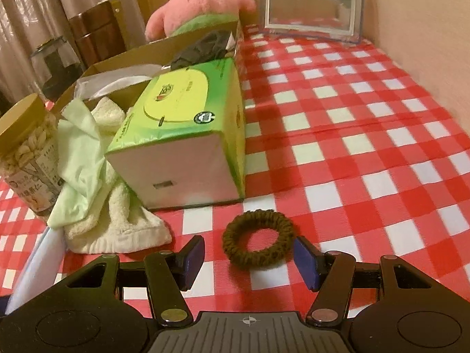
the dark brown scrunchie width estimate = 2.1in
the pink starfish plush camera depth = 15.7in
